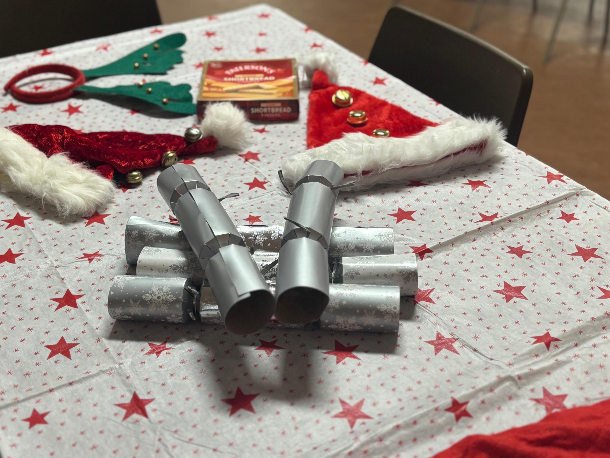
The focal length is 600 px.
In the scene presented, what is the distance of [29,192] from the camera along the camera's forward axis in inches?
37.8

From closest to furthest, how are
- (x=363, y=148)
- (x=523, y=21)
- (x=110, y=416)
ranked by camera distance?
(x=110, y=416) → (x=363, y=148) → (x=523, y=21)

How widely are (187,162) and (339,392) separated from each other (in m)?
0.58

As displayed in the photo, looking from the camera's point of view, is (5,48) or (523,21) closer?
(5,48)

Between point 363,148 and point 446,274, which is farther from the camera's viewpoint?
point 363,148

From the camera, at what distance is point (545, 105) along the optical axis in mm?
2821

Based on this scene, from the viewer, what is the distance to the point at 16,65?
1.39 metres

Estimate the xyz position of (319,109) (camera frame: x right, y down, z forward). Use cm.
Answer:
(3, -24, 121)

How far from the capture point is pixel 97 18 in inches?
67.6

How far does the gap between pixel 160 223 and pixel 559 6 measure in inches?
152

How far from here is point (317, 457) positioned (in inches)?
23.3

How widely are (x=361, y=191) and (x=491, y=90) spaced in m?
0.49

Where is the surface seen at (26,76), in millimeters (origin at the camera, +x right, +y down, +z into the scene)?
(-629, -344, 1314)

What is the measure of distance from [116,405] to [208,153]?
0.58 metres

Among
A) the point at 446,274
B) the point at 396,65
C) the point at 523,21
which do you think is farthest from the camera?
the point at 523,21

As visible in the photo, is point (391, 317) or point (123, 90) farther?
point (123, 90)

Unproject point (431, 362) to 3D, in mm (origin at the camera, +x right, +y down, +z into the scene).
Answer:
(145, 154, 694)

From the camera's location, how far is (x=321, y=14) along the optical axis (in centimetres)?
369

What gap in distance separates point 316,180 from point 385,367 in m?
0.26

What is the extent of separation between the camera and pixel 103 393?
2.14 feet

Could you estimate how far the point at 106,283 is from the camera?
807mm

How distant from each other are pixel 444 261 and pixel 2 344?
59 cm

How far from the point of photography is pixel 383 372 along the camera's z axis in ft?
2.23
